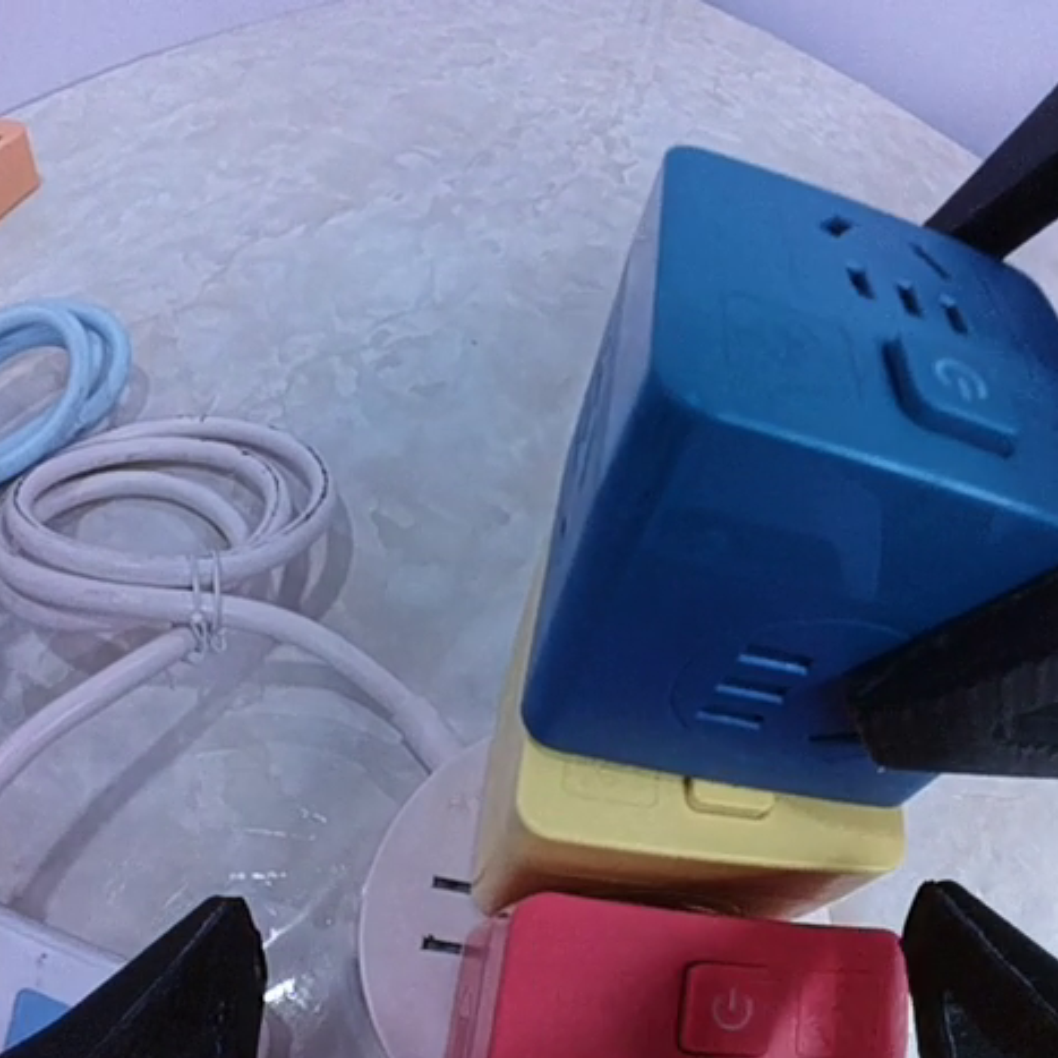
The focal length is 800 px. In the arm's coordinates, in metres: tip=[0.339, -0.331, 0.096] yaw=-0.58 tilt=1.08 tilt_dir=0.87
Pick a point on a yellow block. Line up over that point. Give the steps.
Yellow block: at (572, 825)
Spot straight below the gripper: (580, 942)
Gap right in the picture ≈ -0.001 m
Gap up in the picture ≈ 0.015 m
Picture right, in the arm's axes = (cos(yaw), sin(yaw)) = (cos(-0.58), sin(-0.58)) = (0.836, -0.548)
Picture up, in the arm's axes = (-sin(yaw), cos(yaw)) = (0.548, 0.836)
Move = gap right * picture right + gap up * picture up = -0.001 * (0.836, -0.548) + 0.015 * (0.548, 0.836) = (0.007, 0.013) m
Target = tip + move = (0.339, -0.331) + (0.007, 0.013) = (0.346, -0.318) m
Distance to move = sqrt(0.007^2 + 0.013^2) = 0.015 m
Lined up before the move (within 0.02 m)? 0.015 < 0.02, so yes
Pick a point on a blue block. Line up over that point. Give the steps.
Blue block: at (848, 431)
Spot straight below the gripper: (580, 942)
Gap right in the picture ≈ 0.011 m
Gap up in the picture ≈ 0.031 m
Picture right, in the arm's axes = (cos(yaw), sin(yaw)) = (cos(-0.58), sin(-0.58)) = (0.836, -0.548)
Picture up, in the arm's axes = (-sin(yaw), cos(yaw)) = (0.548, 0.836)
Move = gap right * picture right + gap up * picture up = 0.011 * (0.836, -0.548) + 0.031 * (0.548, 0.836) = (0.026, 0.020) m
Target = tip + move = (0.339, -0.331) + (0.026, 0.020) = (0.365, -0.311) m
Distance to move = sqrt(0.026^2 + 0.020^2) = 0.033 m
Lined up before the move (within 0.02 m)? 0.033 >= 0.02, so no
